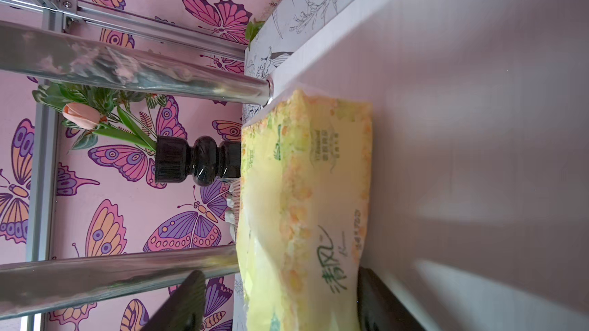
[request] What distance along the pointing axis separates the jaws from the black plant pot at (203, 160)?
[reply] 355 mm.
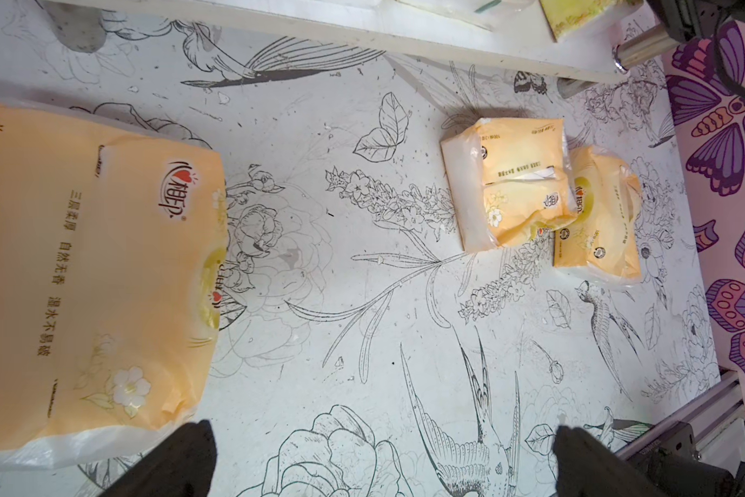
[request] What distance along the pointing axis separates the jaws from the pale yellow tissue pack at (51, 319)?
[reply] 52 mm.
